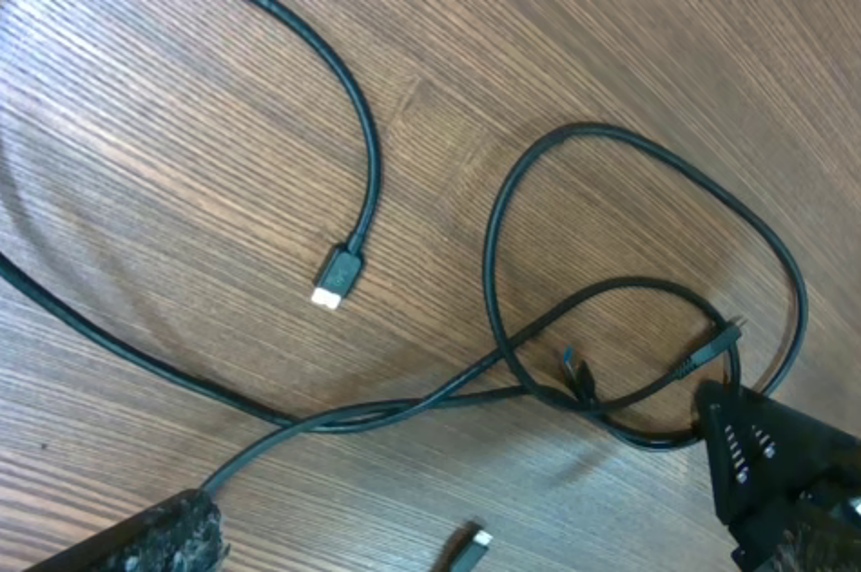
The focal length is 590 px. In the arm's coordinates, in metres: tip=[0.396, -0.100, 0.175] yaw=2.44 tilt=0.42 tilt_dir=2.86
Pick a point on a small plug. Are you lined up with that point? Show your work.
Small plug: pixel (343, 266)
Going straight down, the gripper lands at: (347, 284)
Offset right in the picture ≈ -0.001 m
Offset up in the picture ≈ 0.009 m
Picture right, in the arm's axes = (cos(yaw), sin(yaw)) = (cos(2.44), sin(2.44)) = (-0.764, 0.645)
Picture up, in the arm's axes = (-sin(yaw), cos(yaw)) = (-0.645, -0.764)
Move = offset right · picture right + offset up · picture up = -0.001 · (-0.764, 0.645) + 0.009 · (-0.645, -0.764) = (-0.005, -0.008) m
Target = tip + move = (0.396, -0.100) + (-0.005, -0.008) = (0.391, -0.108) m
Distance to move = √((-0.005)² + (-0.008)²) = 0.009 m
Lined up (within 0.02 m)? 0.009 < 0.02, so yes
